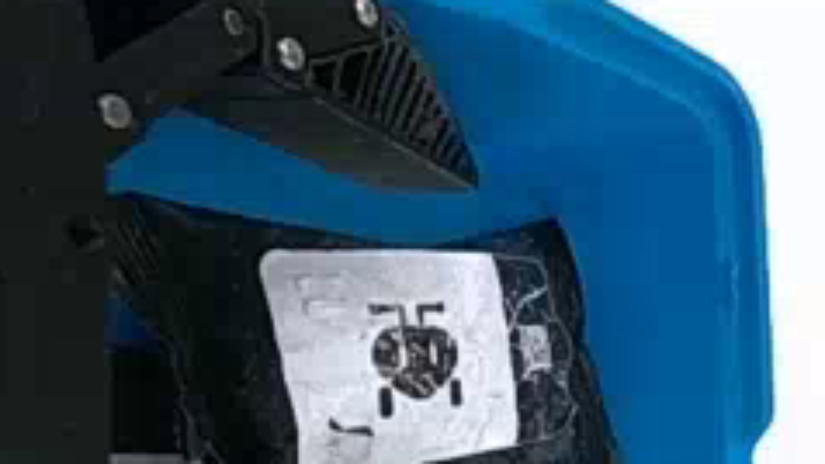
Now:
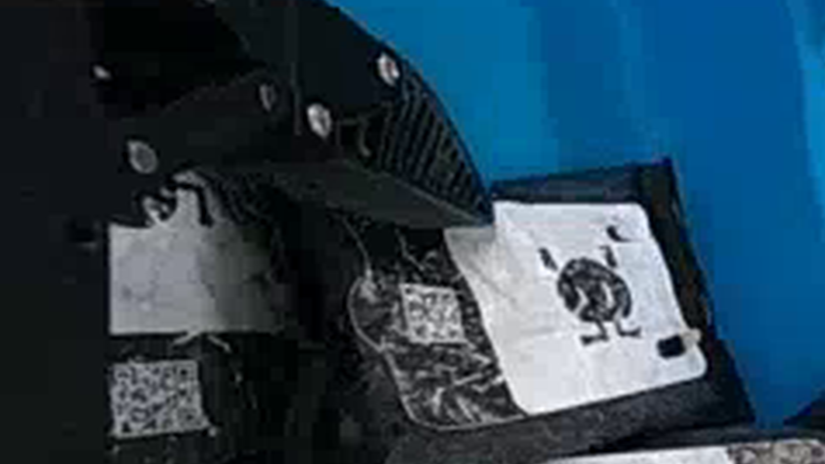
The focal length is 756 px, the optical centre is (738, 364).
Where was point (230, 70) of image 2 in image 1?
moved
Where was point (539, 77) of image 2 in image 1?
hidden
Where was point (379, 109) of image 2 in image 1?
moved
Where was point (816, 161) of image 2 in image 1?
out of view
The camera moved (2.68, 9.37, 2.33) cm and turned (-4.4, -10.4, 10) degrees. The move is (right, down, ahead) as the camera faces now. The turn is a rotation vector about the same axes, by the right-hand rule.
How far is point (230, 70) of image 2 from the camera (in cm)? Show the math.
Same point in image 1: it moved, so can't triangulate
Depth by eye ≈ 11.7 cm
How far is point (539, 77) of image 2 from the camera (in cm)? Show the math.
Same point in image 1: hidden, so can't triangulate
Depth by eye ≈ 24.1 cm
